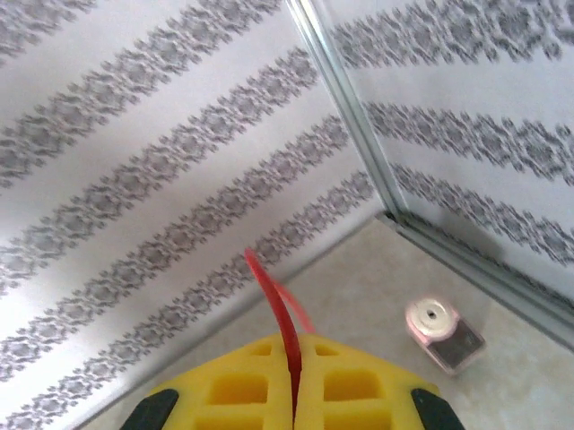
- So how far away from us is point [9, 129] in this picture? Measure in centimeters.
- about 52.4 cm
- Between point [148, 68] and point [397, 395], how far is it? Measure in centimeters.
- about 60.6 cm
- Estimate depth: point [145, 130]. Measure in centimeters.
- about 58.2 cm
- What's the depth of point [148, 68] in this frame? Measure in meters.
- about 0.550 m
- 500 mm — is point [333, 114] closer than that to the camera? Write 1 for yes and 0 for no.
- 0
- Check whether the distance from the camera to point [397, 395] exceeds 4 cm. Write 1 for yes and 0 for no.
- 1
